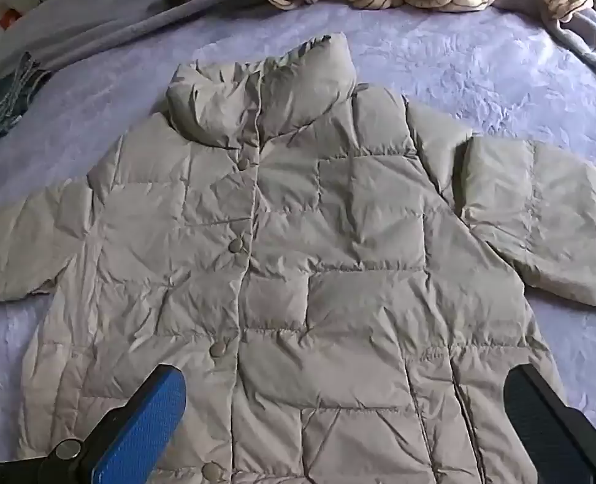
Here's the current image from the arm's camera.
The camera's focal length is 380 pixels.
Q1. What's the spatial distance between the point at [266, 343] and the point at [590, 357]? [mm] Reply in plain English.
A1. Between the point at [266, 343] and the point at [590, 357], the distance is 284 mm.

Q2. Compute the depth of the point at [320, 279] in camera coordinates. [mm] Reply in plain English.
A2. The picture puts the point at [320, 279] at a depth of 305 mm.

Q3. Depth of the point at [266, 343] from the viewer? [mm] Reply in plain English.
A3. The point at [266, 343] has a depth from the camera of 286 mm.

